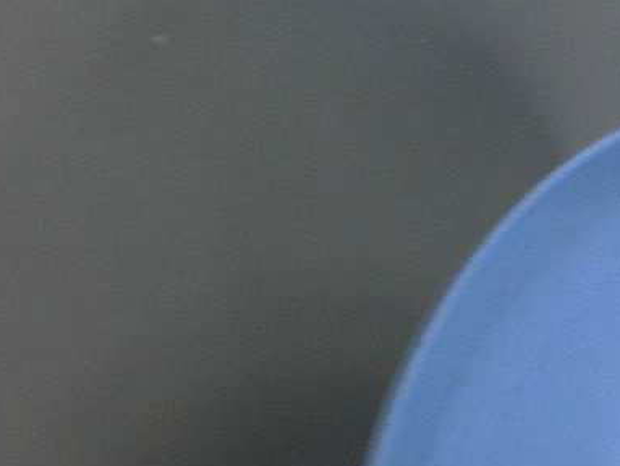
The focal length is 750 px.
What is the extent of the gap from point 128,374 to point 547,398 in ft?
0.391

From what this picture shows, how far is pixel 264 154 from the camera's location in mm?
237

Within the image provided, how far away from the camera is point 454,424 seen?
201 millimetres

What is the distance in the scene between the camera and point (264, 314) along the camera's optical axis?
9.34 inches

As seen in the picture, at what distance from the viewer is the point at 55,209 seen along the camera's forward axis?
0.695 feet

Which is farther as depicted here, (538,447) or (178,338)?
(178,338)

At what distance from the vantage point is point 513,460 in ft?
0.671

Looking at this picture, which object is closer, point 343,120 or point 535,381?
point 535,381

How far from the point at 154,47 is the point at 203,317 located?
0.271 feet

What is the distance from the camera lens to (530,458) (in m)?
0.206

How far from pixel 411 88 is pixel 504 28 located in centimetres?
4.5

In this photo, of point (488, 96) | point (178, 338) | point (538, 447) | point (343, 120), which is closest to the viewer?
point (538, 447)

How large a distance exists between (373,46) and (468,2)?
0.042 m

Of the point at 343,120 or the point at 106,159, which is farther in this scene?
the point at 343,120

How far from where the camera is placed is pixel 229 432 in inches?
9.18

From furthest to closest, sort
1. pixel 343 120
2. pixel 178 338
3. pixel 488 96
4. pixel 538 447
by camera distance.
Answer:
pixel 488 96, pixel 343 120, pixel 178 338, pixel 538 447

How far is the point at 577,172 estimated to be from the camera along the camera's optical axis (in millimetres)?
209

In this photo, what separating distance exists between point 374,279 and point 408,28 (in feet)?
0.282

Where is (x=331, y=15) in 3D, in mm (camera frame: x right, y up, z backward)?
(7, 71, -245)

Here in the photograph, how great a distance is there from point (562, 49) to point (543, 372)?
0.441 feet

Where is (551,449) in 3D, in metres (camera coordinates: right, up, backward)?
(0.066, -0.059, -0.207)

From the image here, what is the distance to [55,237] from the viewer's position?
8.35 inches

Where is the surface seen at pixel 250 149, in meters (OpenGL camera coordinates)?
(-0.019, 0.026, -0.235)
